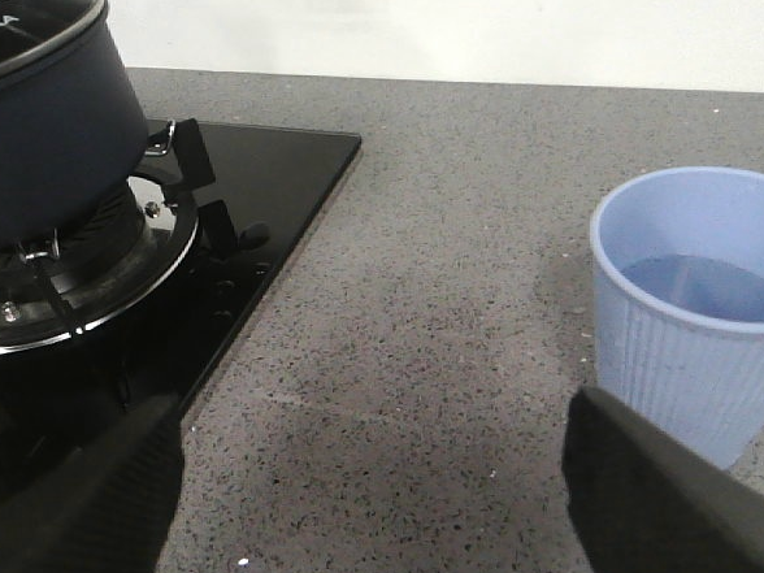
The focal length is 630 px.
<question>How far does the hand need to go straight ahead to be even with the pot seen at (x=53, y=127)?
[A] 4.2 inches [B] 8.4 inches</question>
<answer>[B] 8.4 inches</answer>
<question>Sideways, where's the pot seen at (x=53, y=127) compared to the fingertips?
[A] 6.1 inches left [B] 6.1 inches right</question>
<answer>[A] 6.1 inches left</answer>
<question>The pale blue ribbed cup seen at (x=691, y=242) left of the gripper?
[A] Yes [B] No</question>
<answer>[B] No</answer>
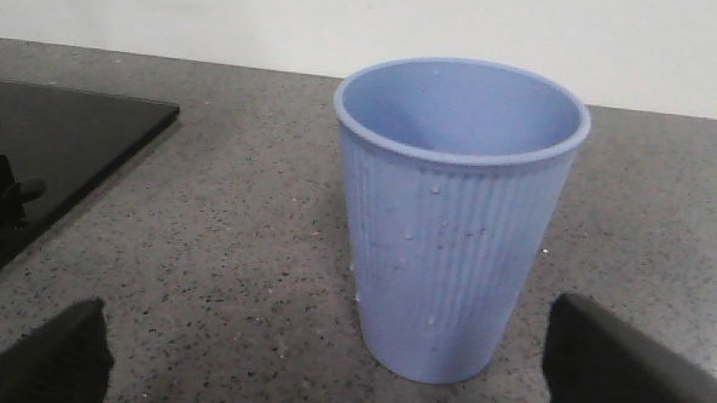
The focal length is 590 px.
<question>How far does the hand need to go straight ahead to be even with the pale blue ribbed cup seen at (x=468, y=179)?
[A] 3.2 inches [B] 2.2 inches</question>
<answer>[B] 2.2 inches</answer>
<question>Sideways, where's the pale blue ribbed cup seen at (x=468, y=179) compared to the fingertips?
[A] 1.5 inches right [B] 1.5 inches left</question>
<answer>[A] 1.5 inches right</answer>
